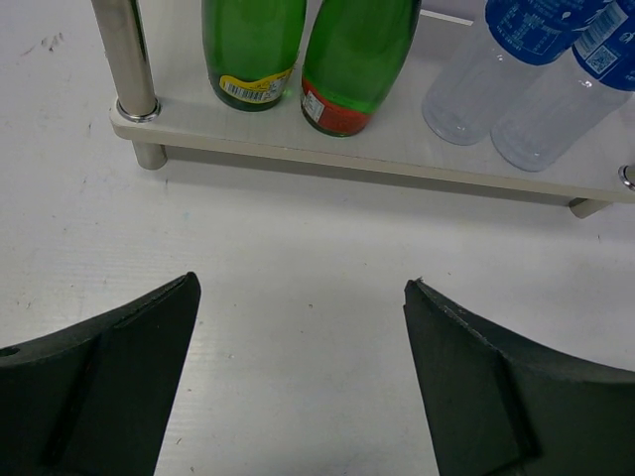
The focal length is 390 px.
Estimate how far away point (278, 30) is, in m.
0.246
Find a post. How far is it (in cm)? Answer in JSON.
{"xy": [120, 24], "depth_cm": 21.8}
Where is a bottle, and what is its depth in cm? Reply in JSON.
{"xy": [360, 42], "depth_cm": 24.2}
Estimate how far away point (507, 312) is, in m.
0.366
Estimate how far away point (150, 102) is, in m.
0.278
